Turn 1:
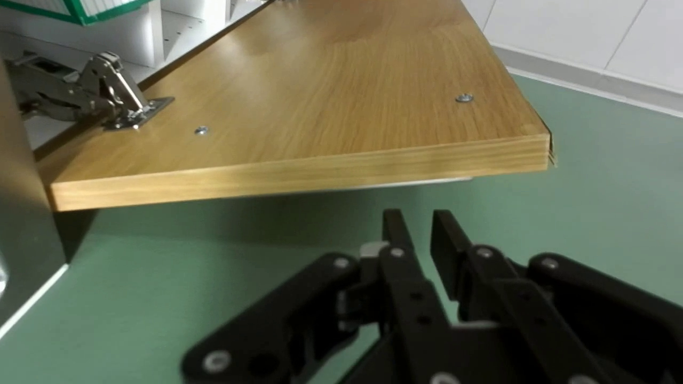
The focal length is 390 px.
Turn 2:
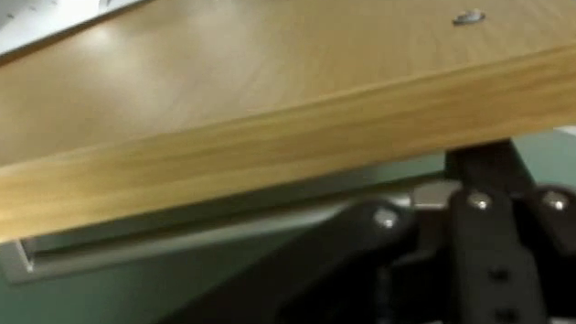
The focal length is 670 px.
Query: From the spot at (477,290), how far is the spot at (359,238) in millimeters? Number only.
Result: 26
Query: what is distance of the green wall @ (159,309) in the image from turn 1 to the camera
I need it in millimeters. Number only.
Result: 218
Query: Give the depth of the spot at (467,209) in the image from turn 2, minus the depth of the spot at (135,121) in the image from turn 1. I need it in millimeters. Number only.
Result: -144
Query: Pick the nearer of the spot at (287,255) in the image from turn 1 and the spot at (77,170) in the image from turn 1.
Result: spot at (77,170) in the image from turn 1
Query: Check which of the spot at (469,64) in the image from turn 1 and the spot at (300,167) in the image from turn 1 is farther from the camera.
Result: spot at (469,64) in the image from turn 1
